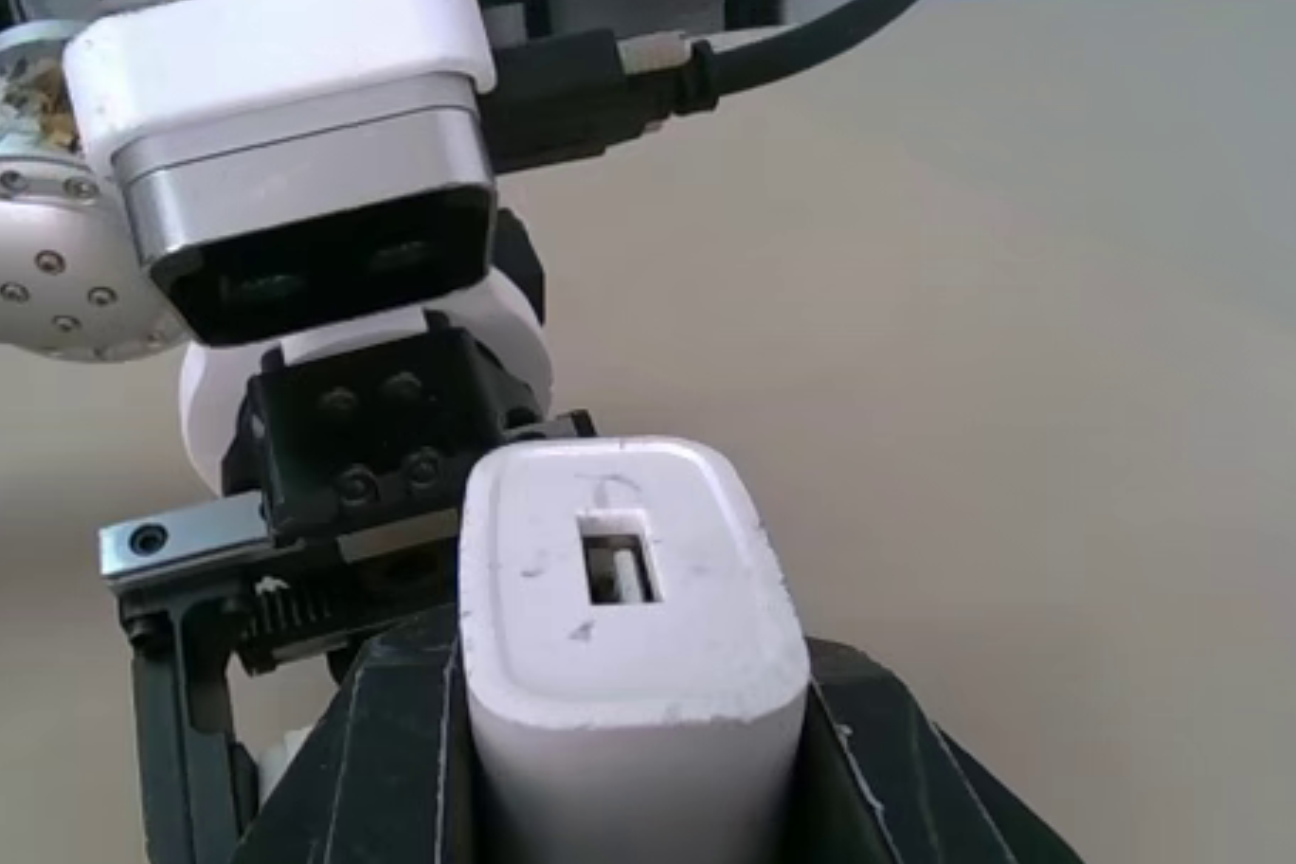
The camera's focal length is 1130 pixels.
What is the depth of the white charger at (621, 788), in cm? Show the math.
Actual size: about 1.9 cm
Opposite edges: (485, 798), (788, 777)
Size in the image = sqrt((788 - 485)^2 + (798 - 777)^2) = 304 px
Depth = focal length * actual size / size in the image = 1130 * 1.9 / 304 = 7.1 cm
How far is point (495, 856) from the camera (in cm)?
7.5
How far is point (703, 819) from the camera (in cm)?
7.2
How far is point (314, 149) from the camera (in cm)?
11.2
